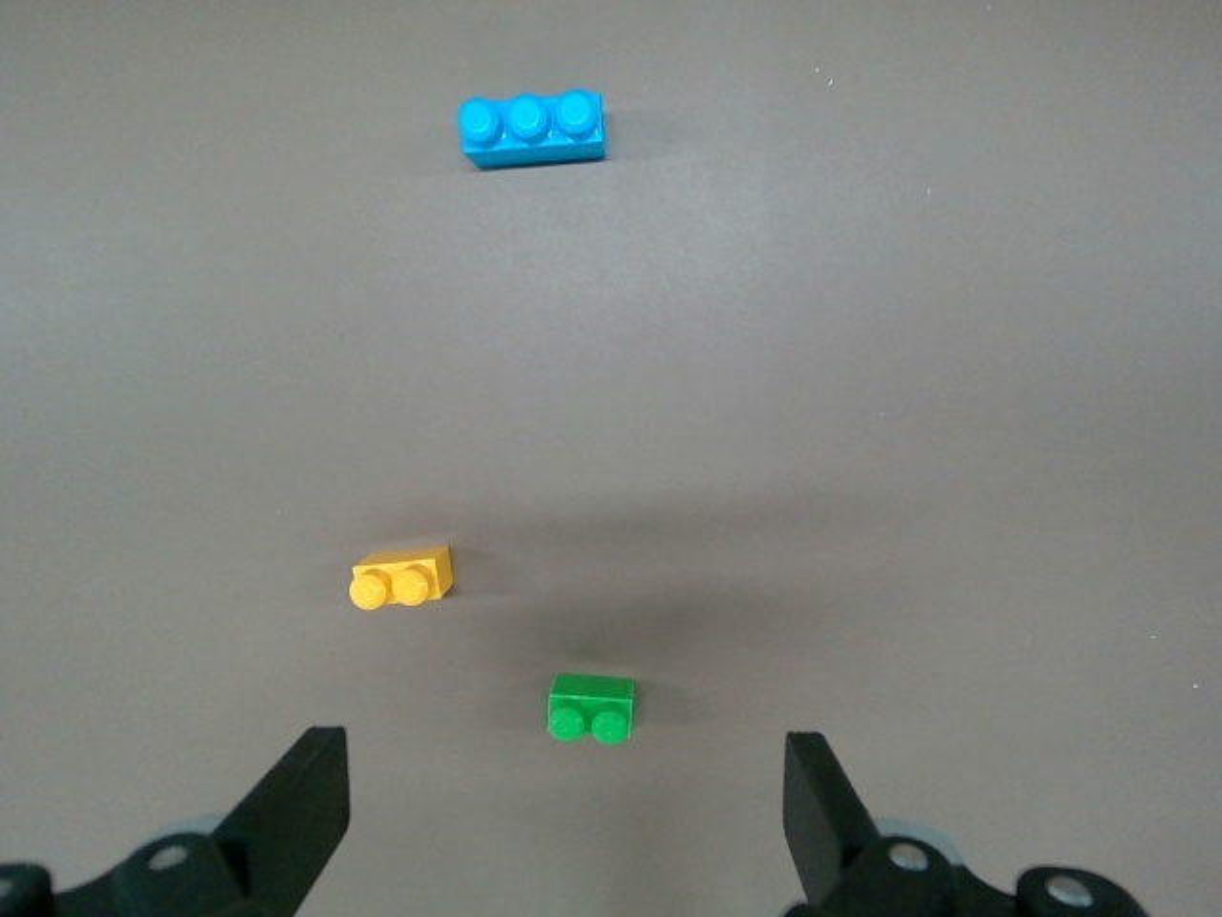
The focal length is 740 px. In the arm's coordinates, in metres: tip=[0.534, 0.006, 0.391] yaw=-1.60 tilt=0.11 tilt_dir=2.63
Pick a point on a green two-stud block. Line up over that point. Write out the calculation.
Green two-stud block: at (592, 705)
Where the gripper would land: (630, 452)
Offset right in the picture ≈ -0.030 m
Offset up in the picture ≈ -0.181 m
Picture right, in the arm's axes = (cos(yaw), sin(yaw)) = (cos(-1.60), sin(-1.60)) = (-0.029, -1.000)
Picture up, in the arm's axes = (-sin(yaw), cos(yaw)) = (1.000, -0.029)
Move = offset right × picture right + offset up × picture up = -0.030 × (-0.029, -1.000) + (-0.181) × (1.000, -0.029) = (-0.180, 0.035) m
Target = tip + move = (0.534, 0.006) + (-0.180, 0.035) = (0.354, 0.041) m
Distance to move = √((-0.180)² + 0.035²) = 0.183 m
Lined up before the move (within 0.02 m)? 0.183 ≥ 0.02, so no
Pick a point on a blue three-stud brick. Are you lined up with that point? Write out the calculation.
Blue three-stud brick: at (527, 128)
Where the gripper would land: (630, 452)
Offset right in the picture ≈ -0.060 m
Offset up in the picture ≈ 0.219 m
Picture right, in the arm's axes = (cos(yaw), sin(yaw)) = (cos(-1.60), sin(-1.60)) = (-0.029, -1.000)
Picture up, in the arm's axes = (-sin(yaw), cos(yaw)) = (1.000, -0.029)
Move = offset right × picture right + offset up × picture up = -0.060 × (-0.029, -1.000) + 0.219 × (1.000, -0.029) = (0.221, 0.054) m
Target = tip + move = (0.534, 0.006) + (0.221, 0.054) = (0.755, 0.060) m
Distance to move = √(0.221² + 0.054²) = 0.228 m
Lined up (within 0.02 m)? 0.228 ≥ 0.02, so no
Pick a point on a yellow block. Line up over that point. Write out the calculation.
Yellow block: at (392, 577)
Where the gripper would land: (630, 452)
Offset right in the picture ≈ -0.170 m
Offset up in the picture ≈ -0.079 m
Picture right, in the arm's axes = (cos(yaw), sin(yaw)) = (cos(-1.60), sin(-1.60)) = (-0.029, -1.000)
Picture up, in the arm's axes = (-sin(yaw), cos(yaw)) = (1.000, -0.029)
Move = offset right × picture right + offset up × picture up = -0.170 × (-0.029, -1.000) + (-0.079) × (1.000, -0.029) = (-0.074, 0.172) m
Target = tip + move = (0.534, 0.006) + (-0.074, 0.172) = (0.460, 0.178) m
Distance to move = √((-0.074)² + 0.172²) = 0.187 m
Lined up before the move (within 0.02 m)? 0.187 ≥ 0.02, so no
